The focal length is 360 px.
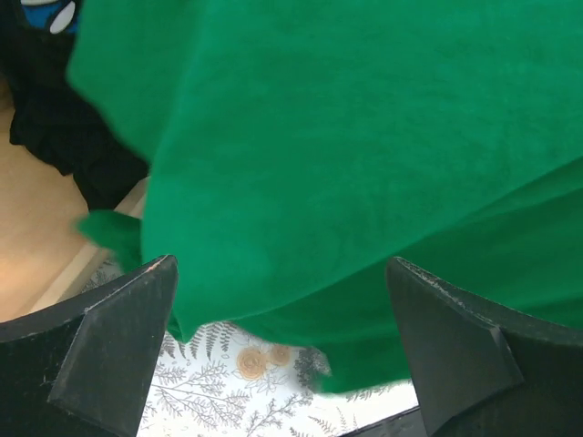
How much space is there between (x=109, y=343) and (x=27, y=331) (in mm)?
25

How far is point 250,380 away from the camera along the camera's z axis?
0.452 meters

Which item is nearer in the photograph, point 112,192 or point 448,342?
point 448,342

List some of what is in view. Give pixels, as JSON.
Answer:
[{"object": "green shirt", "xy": [364, 137]}]

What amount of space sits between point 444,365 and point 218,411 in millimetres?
394

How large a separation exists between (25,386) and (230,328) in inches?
16.71

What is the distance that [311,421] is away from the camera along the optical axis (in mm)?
459

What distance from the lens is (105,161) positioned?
0.441 meters

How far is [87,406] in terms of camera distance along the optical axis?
0.273ft

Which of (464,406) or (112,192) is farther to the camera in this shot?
(112,192)

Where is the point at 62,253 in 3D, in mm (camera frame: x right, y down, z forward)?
(-268, 38, 427)

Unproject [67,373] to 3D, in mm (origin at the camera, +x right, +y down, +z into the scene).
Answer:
(-46, 33, 76)

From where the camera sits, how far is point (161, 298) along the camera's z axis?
0.433 ft

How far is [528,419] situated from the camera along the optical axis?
66 millimetres

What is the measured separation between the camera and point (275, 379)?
1.526 ft

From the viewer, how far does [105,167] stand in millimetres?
440

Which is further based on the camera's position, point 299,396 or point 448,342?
point 299,396

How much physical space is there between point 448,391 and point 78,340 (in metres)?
0.093
